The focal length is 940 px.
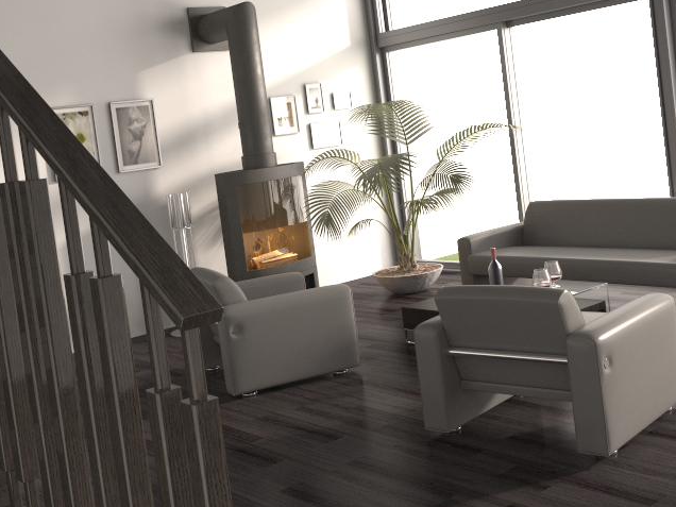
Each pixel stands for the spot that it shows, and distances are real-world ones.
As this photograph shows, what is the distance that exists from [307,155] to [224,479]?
748 centimetres

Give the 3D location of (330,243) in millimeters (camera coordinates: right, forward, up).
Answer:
(-76, 9022, 95)

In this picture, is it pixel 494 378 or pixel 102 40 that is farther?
pixel 102 40

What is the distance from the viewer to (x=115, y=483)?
69.5 inches

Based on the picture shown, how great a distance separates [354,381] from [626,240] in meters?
2.42

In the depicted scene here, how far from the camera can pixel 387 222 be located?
31.1ft

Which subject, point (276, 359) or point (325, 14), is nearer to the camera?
point (276, 359)

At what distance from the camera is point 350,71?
29.9ft

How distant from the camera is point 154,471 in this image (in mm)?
4549

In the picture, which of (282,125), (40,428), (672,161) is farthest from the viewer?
(282,125)

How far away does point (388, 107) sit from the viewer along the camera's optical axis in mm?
8163

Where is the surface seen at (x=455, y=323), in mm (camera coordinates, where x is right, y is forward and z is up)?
(539, 4361, -319)

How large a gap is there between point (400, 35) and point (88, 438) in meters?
7.63

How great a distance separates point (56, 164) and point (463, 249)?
19.0ft

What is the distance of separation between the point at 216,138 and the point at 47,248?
6465 mm

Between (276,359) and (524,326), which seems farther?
(276,359)

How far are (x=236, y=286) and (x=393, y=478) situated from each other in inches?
76.1

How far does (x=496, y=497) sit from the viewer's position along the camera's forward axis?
375cm

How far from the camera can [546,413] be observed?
4641mm

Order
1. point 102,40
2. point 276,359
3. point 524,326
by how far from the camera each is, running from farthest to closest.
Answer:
point 102,40
point 276,359
point 524,326

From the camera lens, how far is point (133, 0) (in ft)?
25.1

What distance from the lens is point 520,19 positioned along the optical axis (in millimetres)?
7924

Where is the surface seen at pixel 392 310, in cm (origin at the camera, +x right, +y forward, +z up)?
(43, 752, -45)
